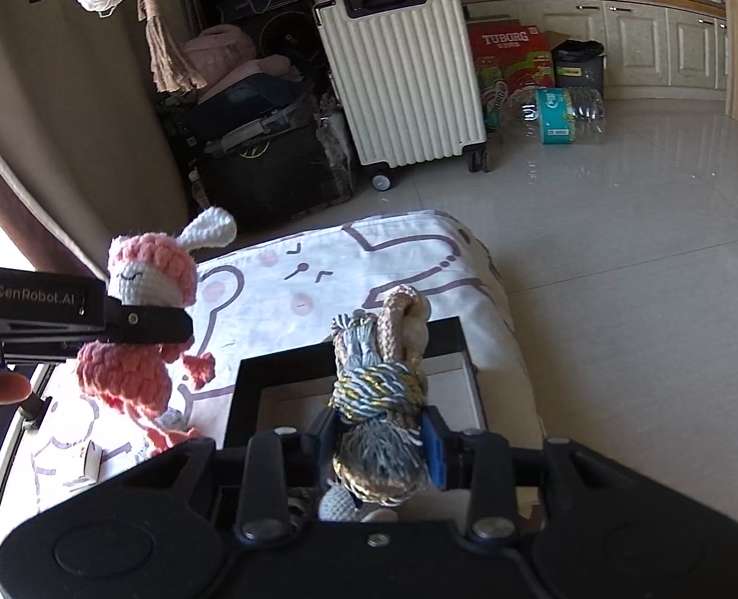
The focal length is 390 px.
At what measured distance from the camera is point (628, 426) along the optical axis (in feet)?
1.354

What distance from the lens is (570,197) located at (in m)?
0.810

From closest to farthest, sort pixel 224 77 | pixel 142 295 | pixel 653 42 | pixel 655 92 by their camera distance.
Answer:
pixel 142 295, pixel 224 77, pixel 653 42, pixel 655 92

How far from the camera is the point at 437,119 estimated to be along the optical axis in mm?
916

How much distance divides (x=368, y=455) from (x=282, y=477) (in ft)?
0.167

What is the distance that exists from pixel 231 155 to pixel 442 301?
0.773 m

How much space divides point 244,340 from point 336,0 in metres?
0.784

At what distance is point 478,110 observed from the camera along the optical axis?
0.887 meters

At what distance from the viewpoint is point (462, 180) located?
0.981 metres

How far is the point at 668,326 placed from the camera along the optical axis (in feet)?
1.629

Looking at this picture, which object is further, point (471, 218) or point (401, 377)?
point (471, 218)

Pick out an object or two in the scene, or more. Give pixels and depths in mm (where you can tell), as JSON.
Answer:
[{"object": "knotted rope tassel", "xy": [382, 374]}, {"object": "black box", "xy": [247, 390], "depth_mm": 334}]

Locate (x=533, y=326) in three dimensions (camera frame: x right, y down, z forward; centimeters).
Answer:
(25.7, 4.1, 57.9)

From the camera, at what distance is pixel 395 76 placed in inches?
33.42

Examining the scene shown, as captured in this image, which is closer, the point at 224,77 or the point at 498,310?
the point at 498,310

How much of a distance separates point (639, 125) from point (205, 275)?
4.544 feet

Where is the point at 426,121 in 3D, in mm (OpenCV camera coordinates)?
(141, -454, 923)

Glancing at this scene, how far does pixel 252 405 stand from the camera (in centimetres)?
33.7
